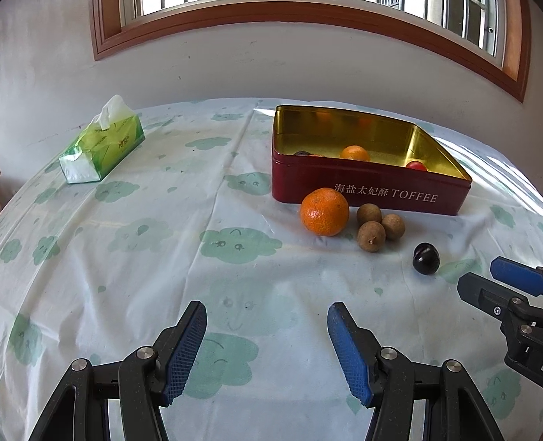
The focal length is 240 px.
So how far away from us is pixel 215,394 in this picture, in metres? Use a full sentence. The z-distance from the camera to pixel 215,394 is 0.108 metres.
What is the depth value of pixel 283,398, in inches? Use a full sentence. The camera is separated from pixel 283,398 by 4.2 inches.
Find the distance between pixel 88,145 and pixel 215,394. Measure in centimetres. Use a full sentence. The estimated distance from pixel 215,394 to pixel 88,145 is 35.0 centimetres.
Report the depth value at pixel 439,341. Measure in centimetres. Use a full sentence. The z-distance from the camera to pixel 439,341 is 12.6 centimetres.
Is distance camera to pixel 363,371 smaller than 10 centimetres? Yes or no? yes
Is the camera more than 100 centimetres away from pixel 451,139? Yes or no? no
